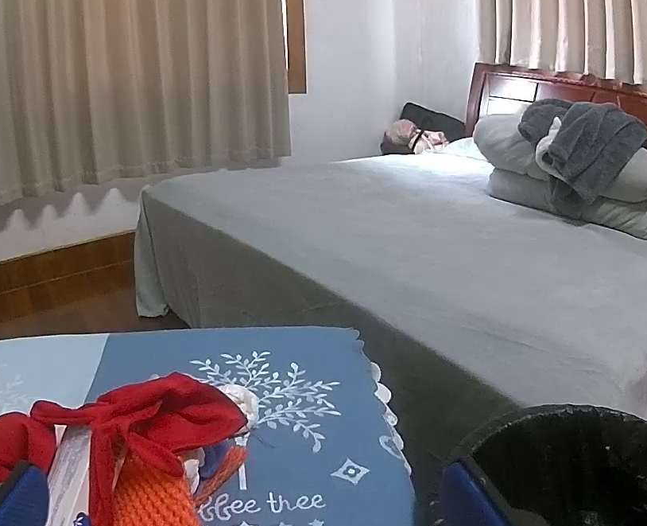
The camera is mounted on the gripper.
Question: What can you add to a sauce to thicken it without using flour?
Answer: Cornstarch mixed with cold water.

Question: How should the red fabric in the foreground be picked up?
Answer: Pinch a raised fold and lift gently.

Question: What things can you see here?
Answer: Bed, pillows, curtains, headboard, patterned cover, colourful fabrics, black container.

Question: Estimate the camera's range to the point at <70, 489>.
Answer: 285 millimeters.

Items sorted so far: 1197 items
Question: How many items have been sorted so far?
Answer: So far, 1197 items have been sorted.

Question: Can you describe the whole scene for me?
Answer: This is a bedroom with a large bed under a plain grey cover, with pillows and a dark grey fabric item piled near a wooden headboard. In the foreground is a blue surface with a white leafy design, holding a bundle of red and orange fabric items, and a black open container sits to the right. Pale curtains hang along the walls.

Question: Which is closer to where the photo was taken from, the spot at <598, 461> or the red cloth at <125, 426>?
Answer: The red cloth at <125, 426>.

